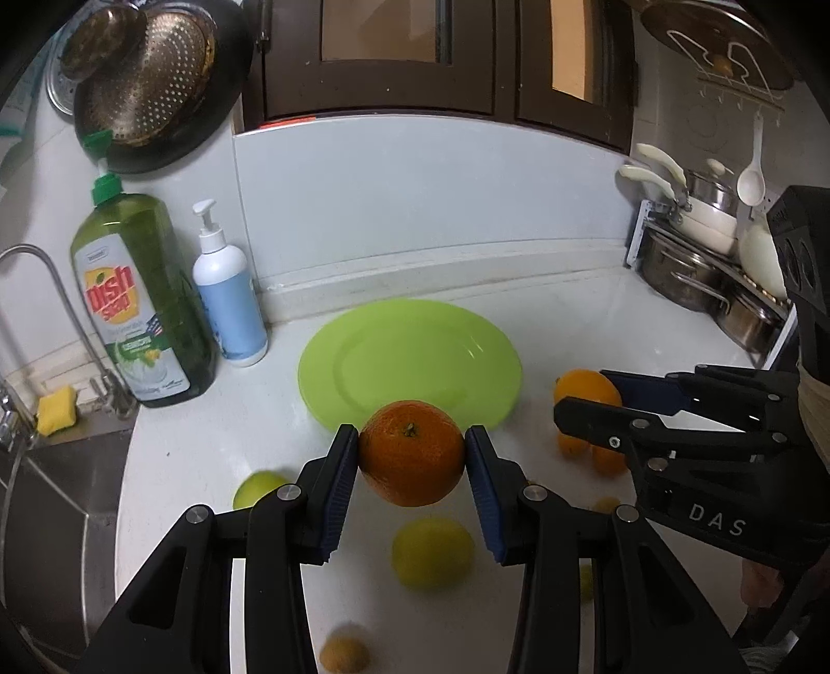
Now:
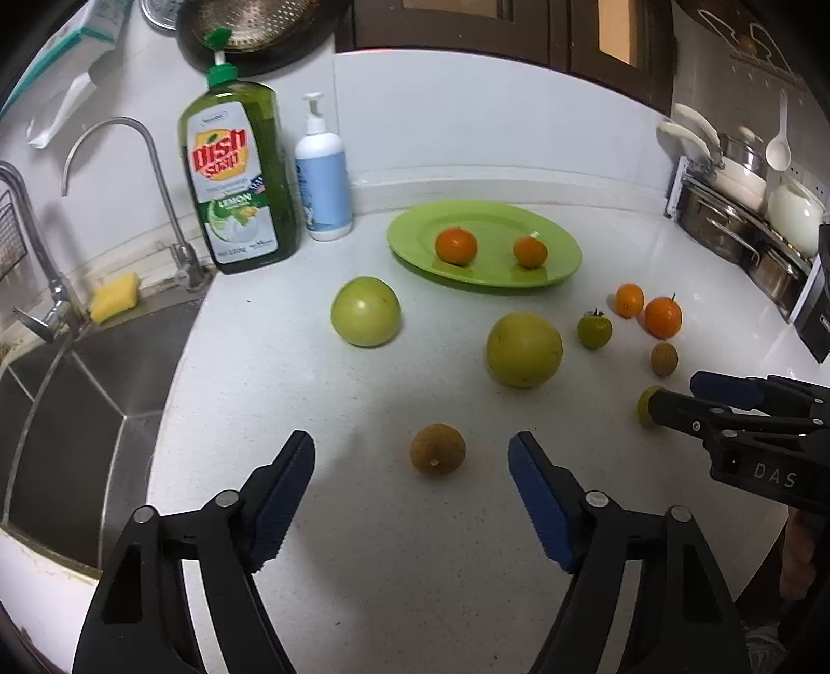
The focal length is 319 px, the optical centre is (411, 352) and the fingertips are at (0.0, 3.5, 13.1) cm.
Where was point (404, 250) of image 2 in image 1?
[313, 403]
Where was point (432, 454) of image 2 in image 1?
[338, 666]
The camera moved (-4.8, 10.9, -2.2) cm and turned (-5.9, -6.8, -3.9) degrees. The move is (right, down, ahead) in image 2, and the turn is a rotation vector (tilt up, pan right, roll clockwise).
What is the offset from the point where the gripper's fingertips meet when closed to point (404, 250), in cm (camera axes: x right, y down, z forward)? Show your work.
Same point in image 1: (313, 403)
Lens distortion: small
Corrected for the turn = (313, 403) rotated by (5.9, 6.8, 3.9) degrees = (352, 364)
Shift in y = 364 - 250 = 114 px
Pixels from centre = 364 - 352 = 12 px
Depth = (focal length × move down - pixels from centre × move ahead) / shift = (319 × 10.9 - 12 × (-2.2)) / 114 = (3477.1 - (-26.4)) / 114 = 3503.5 / 114 = 30.7 cm
Right of the camera ≈ -0.7 cm
Down from the camera ≈ -10.2 cm
From the fingertips = (right, down, depth) - fingertips = (-0.7, -10.2, 30.7) - (0.0, 3.5, 13.1) = (-0.7, -13.7, 17.6) cm
Between the fingers? no
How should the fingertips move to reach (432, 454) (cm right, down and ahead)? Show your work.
Same point in image 1: (338, 666)
Lens distortion: too large to triangulate
Depth by eye ≈ 15.3 cm
Right of the camera ≈ 1.1 cm
Down from the camera ≈ 5.1 cm
From the fingertips = (right, down, depth) - fingertips = (1.1, 5.1, 15.3) - (0.0, 3.5, 13.1) = (1.1, 1.6, 2.2) cm
Between the fingers? no
